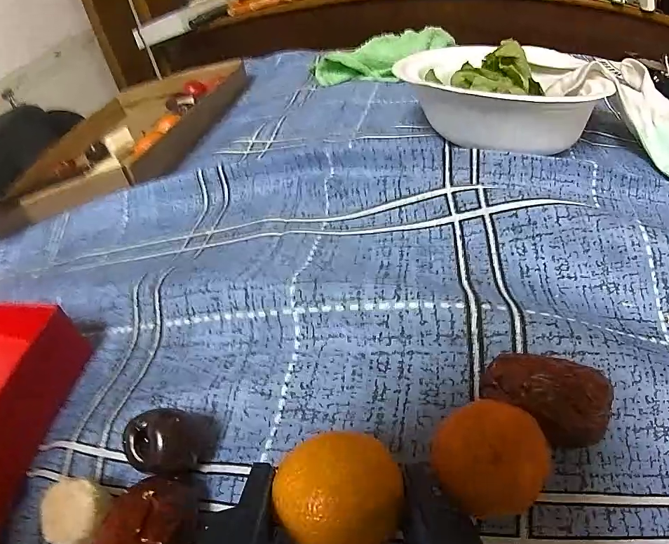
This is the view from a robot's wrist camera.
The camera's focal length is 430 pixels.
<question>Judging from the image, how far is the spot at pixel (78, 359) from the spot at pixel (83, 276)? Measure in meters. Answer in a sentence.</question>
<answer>A string stretched from the spot at pixel (78, 359) to the spot at pixel (83, 276) would measure 0.082 m.</answer>
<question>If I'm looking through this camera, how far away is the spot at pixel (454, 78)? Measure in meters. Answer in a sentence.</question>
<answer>The spot at pixel (454, 78) sits 0.253 m from the camera.</answer>
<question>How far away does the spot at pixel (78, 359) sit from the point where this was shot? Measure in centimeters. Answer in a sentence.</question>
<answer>The camera sees the spot at pixel (78, 359) at a depth of 18.2 cm.</answer>
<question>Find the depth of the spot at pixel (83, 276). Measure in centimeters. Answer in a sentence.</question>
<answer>The spot at pixel (83, 276) is at a depth of 24.4 cm.</answer>
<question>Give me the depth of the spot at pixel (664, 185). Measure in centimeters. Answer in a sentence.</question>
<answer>From where the picture was taken, the spot at pixel (664, 185) is about 20.4 cm away.</answer>
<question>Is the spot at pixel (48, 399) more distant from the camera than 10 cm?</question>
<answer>Yep</answer>
